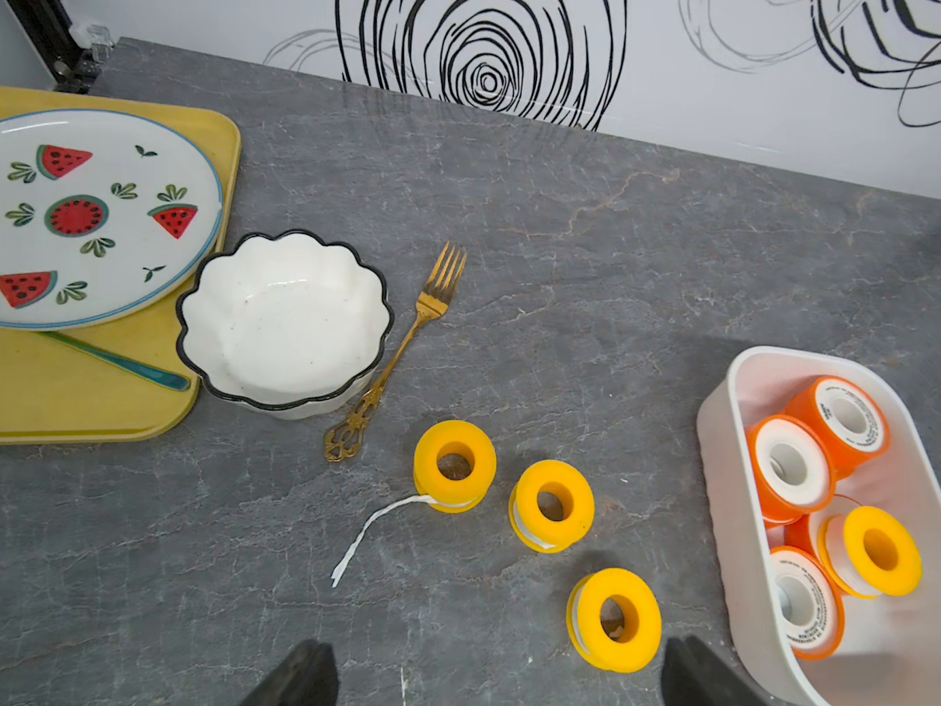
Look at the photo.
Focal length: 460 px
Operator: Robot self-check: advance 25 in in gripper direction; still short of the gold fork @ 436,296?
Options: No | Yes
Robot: No
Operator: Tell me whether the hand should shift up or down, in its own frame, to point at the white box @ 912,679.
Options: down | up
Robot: down
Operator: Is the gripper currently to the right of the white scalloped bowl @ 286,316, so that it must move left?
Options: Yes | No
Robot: Yes
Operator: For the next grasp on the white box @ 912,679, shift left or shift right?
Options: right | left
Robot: right
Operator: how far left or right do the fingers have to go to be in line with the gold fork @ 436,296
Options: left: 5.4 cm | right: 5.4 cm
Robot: left: 5.4 cm
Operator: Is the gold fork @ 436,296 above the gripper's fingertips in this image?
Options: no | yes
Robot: yes
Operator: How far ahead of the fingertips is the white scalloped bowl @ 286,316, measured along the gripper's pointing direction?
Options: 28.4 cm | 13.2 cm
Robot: 28.4 cm
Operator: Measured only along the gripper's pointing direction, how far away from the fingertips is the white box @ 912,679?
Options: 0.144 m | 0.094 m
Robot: 0.144 m
